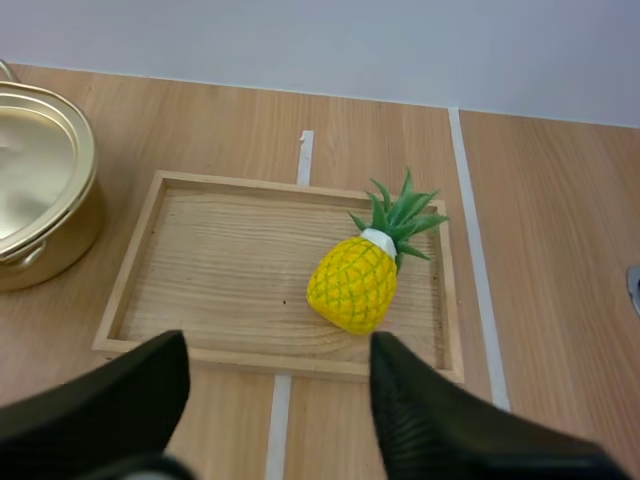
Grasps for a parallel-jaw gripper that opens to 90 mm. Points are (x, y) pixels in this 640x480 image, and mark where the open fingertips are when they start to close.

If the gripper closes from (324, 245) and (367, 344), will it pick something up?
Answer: Yes

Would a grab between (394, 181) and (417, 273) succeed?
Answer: Yes

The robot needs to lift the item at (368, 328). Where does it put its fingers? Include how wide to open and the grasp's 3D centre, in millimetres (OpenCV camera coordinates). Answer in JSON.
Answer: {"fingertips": [[351, 216], [433, 267]], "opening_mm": 76, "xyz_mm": [54, -2, 304]}

